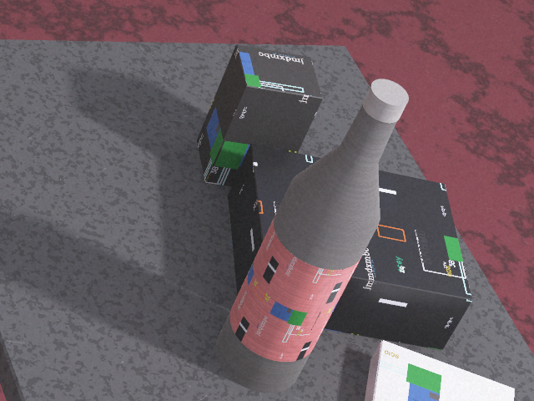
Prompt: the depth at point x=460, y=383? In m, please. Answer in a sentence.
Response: Its depth is about 1.45 m.

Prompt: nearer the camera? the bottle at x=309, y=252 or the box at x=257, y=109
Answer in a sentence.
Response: I'd say the bottle.

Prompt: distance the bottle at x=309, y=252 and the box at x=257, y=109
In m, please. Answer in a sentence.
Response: I get 0.26 m.

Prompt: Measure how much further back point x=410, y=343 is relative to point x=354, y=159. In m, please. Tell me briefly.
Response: Approximately 0.24 m.

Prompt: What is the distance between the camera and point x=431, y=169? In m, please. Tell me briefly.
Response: Roughly 3.35 m.

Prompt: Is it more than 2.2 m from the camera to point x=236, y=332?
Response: no

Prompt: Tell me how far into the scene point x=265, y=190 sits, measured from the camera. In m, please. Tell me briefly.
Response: Close to 1.48 m.

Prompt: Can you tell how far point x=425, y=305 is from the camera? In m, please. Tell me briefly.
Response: Maybe 1.47 m.

